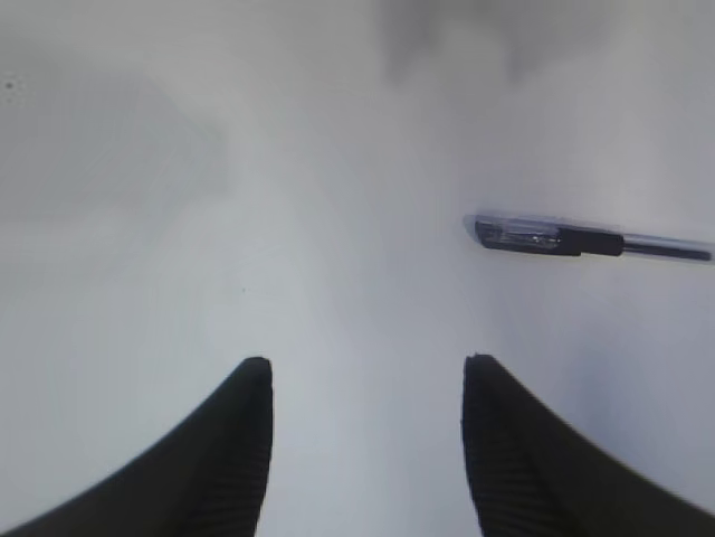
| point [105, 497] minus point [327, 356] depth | -197 mm |
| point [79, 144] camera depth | 241 mm |
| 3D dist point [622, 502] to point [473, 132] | 195 mm |
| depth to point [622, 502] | 67 mm |
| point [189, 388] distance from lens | 269 mm |
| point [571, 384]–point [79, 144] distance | 254 mm |
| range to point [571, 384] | 272 mm |
